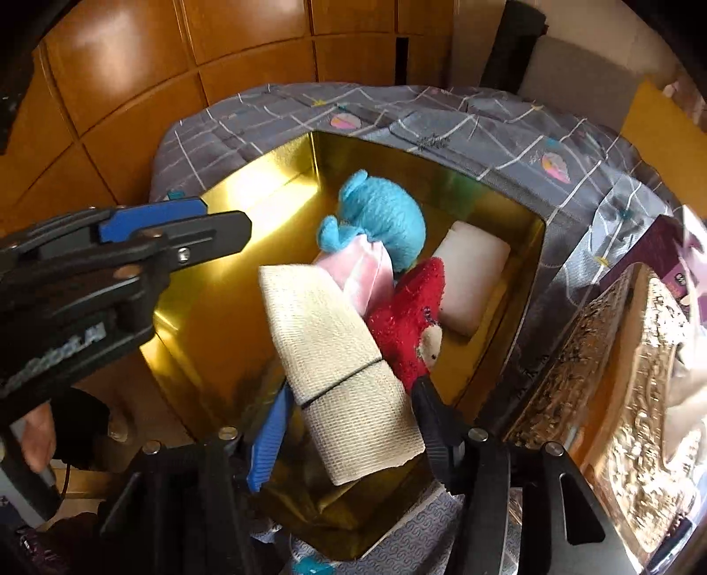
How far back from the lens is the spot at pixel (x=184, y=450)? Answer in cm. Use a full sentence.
Measured from the camera, the spot at pixel (x=184, y=450) is 6.5cm away.
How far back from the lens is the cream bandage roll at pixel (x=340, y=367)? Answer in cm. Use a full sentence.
Measured from the camera, the cream bandage roll at pixel (x=340, y=367) is 11.2cm away.
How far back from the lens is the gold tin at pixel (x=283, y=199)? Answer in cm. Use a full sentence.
Measured from the camera, the gold tin at pixel (x=283, y=199) is 28.0cm away.
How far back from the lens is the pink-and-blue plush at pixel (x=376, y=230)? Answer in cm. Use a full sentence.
Measured from the camera, the pink-and-blue plush at pixel (x=376, y=230) is 17.6cm away.
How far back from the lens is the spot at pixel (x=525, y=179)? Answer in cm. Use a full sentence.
Measured from the camera, the spot at pixel (x=525, y=179) is 29.1cm away.
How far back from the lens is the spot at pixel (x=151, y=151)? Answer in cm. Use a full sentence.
Measured from the camera, the spot at pixel (x=151, y=151) is 52.5cm away.
